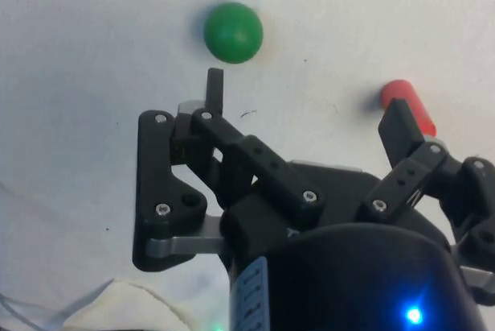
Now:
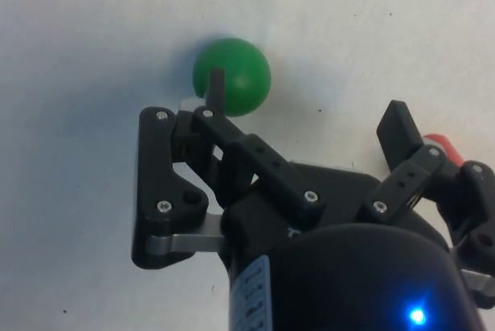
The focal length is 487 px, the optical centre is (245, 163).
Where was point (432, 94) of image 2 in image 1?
[396, 46]
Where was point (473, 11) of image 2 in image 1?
out of view
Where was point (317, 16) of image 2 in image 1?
out of view
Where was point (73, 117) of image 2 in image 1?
[111, 67]
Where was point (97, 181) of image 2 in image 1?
[130, 119]
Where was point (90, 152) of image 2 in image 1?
[125, 95]
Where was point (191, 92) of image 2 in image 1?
[203, 46]
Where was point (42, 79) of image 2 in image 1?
[88, 36]
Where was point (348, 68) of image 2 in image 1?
[326, 25]
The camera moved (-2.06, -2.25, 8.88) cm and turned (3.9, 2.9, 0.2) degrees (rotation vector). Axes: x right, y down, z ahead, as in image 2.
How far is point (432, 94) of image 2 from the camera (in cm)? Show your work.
Match in image 1: (396, 46)
Lens distortion: small
With the camera's turn undone = (396, 46) rotated by (-3.9, -2.9, -0.2) degrees = (367, 81)
Shift in x = 367 - 432 = -65 px
Pixels from centre = 367 - 245 = 122 px
Depth = (focal length · move right - pixels from centre · move ahead) / shift = (487 · (-2.06) - 122 · 8.88) / (-65) = (-1003.22 - 1083.36) / (-65) = -2086.58 / (-65) = 32.1 cm
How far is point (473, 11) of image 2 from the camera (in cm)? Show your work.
Match in image 1: out of view, so can't triangulate
Estimated depth ≈ 28.9 cm
